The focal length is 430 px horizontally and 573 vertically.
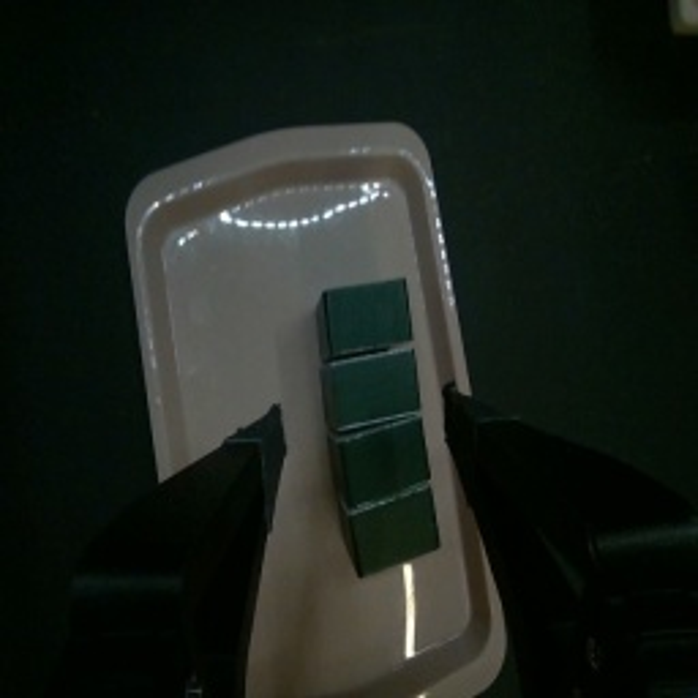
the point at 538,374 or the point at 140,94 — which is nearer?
the point at 140,94

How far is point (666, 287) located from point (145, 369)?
0.965 ft

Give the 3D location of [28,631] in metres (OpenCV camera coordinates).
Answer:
(-0.144, 0.096, 0.194)

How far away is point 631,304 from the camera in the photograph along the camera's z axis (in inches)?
9.76

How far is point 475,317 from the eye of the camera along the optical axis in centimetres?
23.2

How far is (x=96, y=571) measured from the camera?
0.235 feet

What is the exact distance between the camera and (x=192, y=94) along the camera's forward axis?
213 millimetres

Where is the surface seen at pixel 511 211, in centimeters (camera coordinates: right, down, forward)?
(9.5, -6.0, 23.8)

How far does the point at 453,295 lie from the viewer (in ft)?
0.740

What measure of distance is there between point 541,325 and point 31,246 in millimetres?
264

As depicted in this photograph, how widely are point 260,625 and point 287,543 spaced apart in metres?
0.033

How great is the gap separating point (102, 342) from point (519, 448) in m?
0.189

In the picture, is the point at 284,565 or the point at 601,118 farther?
the point at 601,118

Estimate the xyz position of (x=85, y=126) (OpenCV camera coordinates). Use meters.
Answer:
(-0.125, -0.082, 0.205)

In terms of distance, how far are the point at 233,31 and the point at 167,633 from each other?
0.219 metres

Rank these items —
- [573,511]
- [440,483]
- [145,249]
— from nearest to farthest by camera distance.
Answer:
1. [573,511]
2. [145,249]
3. [440,483]

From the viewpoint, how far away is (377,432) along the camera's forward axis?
184 millimetres

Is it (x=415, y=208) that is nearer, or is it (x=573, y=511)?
(x=573, y=511)

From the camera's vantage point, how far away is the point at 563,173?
244 mm

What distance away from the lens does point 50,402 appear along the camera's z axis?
0.198 m

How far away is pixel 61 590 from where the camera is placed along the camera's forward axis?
19.6 cm

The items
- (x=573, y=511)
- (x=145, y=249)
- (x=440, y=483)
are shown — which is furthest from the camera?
(x=440, y=483)

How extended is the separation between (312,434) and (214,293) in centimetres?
7.2
